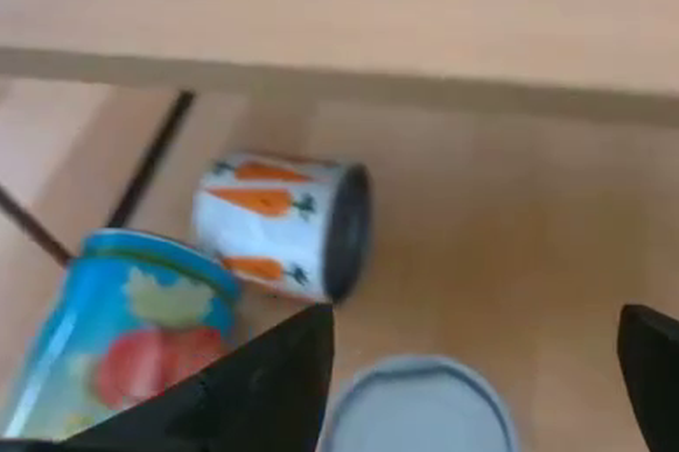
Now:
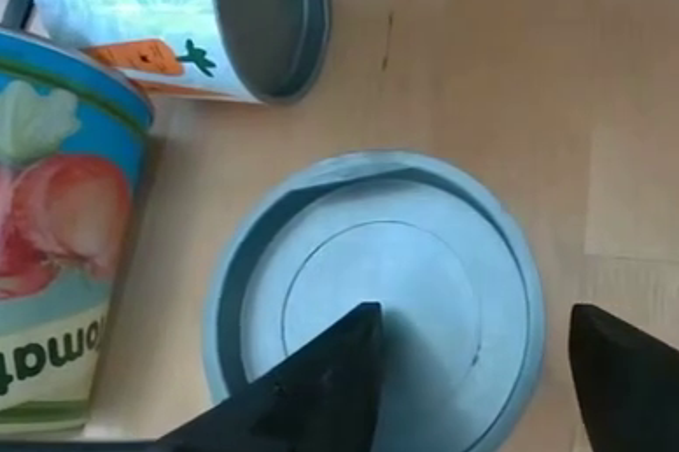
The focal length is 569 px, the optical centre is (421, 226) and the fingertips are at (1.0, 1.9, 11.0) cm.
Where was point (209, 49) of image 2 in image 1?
[308, 271]
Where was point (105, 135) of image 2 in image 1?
[220, 313]
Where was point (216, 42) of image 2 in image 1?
[315, 268]
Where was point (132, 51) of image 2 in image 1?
[251, 264]
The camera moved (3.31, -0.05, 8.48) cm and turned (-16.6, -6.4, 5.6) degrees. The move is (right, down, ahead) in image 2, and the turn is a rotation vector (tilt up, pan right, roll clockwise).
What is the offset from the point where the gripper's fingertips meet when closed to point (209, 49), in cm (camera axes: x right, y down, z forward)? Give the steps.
Match in image 1: (308, 271)
Lens distortion: small
Corrected for the turn = (308, 271) rotated by (16.6, 6.4, -5.6) degrees = (369, 113)
Parallax in x = 369 - 209 = 160 px
Pixels from centre = 369 - 421 = -52 px
Depth = (focal length × move right - pixels from centre × move ahead) / parallax = (569 × 3.31 - (-52) × 8.48) / 160 = (1883.39 - (-440.96)) / 160 = 2324.35 / 160 = 14.5 cm
Right of the camera = (x - centre x) × depth / focal length = (209 - 421) × 14.5 / 569 = -5.4 cm
Down from the camera = (y - centre y) × depth / focal length = (49 - 226) × 14.5 / 569 = -4.5 cm
Offset = (right, down, depth) - fingertips = (-5.4, -4.5, 14.5) - (1.0, 1.9, 11.0) = (-6.4, -6.4, 3.5) cm
Would closing now pinch that exact spot? no
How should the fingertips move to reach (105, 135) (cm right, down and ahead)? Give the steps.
Match in image 1: (220, 313)
Lens distortion: small
Corrected for the turn = (220, 313) rotated by (16.6, 6.4, -5.6) degrees = (291, 162)
Parallax in x = 291 - 105 = 186 px
Pixels from centre = 291 - 421 = -130 px
Depth = (focal length × move right - pixels from centre × move ahead) / parallax = (569 × 3.31 - (-130) × 8.48) / 186 = (1883.39 - (-1102.4)) / 186 = 2985.79 / 186 = 16.1 cm
Right of the camera = (x - centre x) × depth / focal length = (105 - 421) × 16.1 / 569 = -8.9 cm
Down from the camera = (y - centre y) × depth / focal length = (135 - 226) × 16.1 / 569 = -2.6 cm
Offset = (right, down, depth) - fingertips = (-8.9, -2.6, 16.1) - (1.0, 1.9, 11.0) = (-9.9, -4.5, 5.1) cm
Would closing now pinch that exact spot? no
